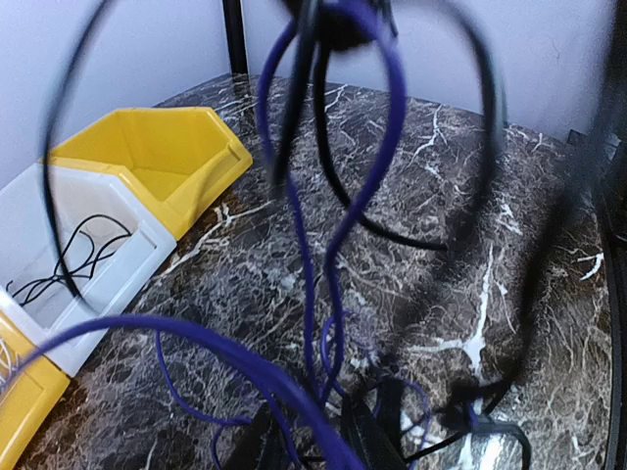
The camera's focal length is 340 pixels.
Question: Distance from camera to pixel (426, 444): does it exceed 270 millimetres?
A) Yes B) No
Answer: B)

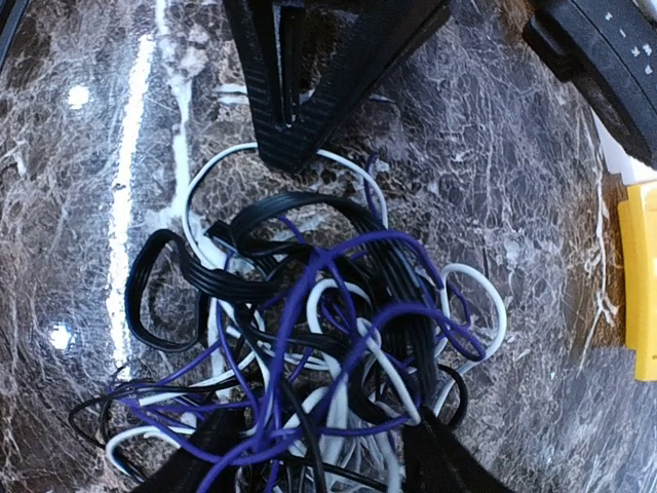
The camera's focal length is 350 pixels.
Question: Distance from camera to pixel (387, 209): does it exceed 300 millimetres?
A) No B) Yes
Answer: A)

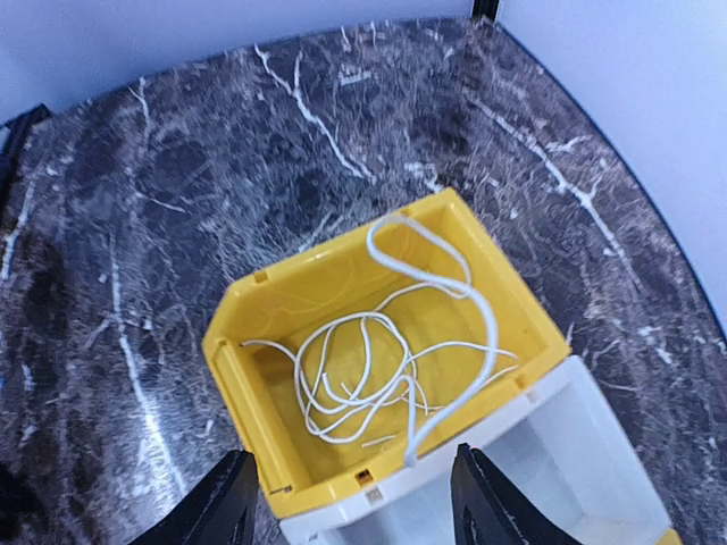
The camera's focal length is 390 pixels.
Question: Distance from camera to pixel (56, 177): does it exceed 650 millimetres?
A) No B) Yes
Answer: A)

